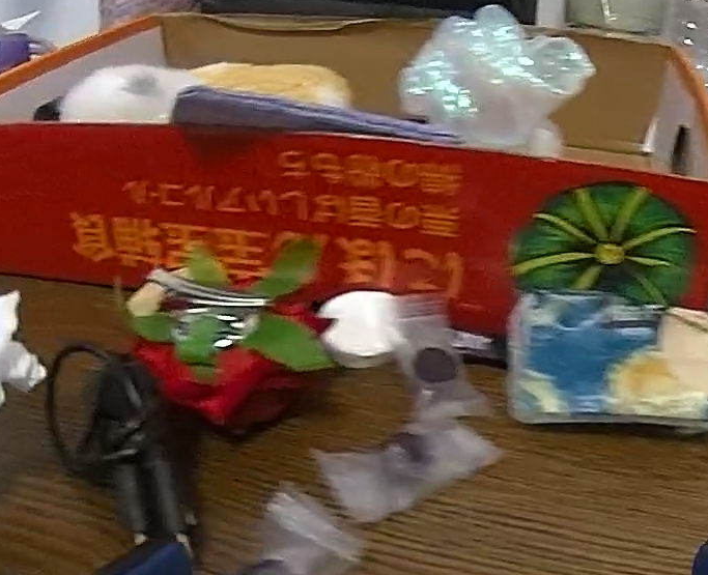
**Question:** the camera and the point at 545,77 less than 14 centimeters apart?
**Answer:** nope

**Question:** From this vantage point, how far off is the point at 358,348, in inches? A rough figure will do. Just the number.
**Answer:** 10

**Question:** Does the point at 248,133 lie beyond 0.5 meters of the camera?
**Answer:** nope

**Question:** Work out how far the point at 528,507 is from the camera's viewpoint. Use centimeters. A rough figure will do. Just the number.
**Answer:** 20

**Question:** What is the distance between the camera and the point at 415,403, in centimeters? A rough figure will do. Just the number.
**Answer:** 23

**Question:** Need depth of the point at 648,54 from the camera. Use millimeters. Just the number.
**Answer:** 407

